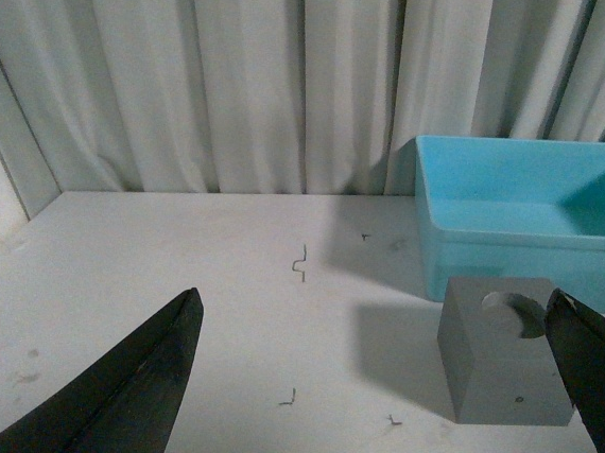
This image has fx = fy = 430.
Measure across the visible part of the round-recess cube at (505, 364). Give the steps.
Actual span: about 11.8 cm
Endpoints: (505, 278), (505, 424)
Apparent span = 424 - 278 = 146 px
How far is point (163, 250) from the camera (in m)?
0.541
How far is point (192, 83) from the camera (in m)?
0.567
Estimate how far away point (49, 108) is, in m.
0.573
